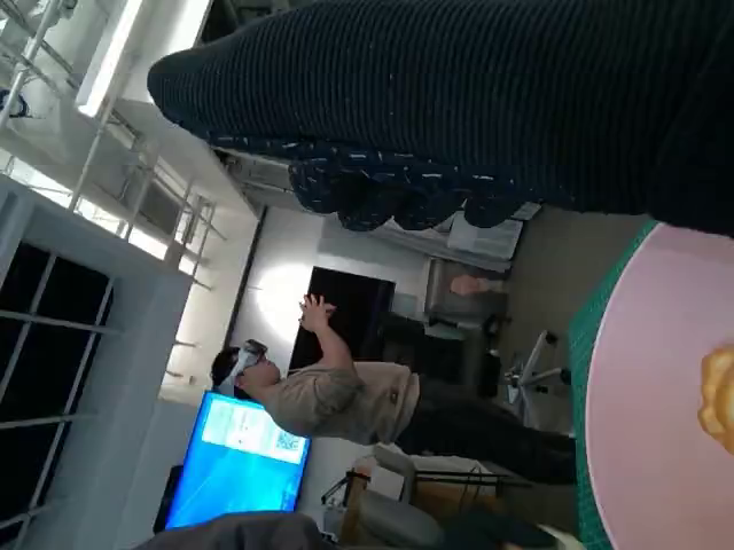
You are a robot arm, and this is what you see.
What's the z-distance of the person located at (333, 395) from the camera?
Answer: 1.62 m.
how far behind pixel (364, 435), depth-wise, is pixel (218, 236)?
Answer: 2.68 m.
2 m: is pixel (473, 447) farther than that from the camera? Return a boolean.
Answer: False
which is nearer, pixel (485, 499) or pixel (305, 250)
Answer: Pixel (485, 499).
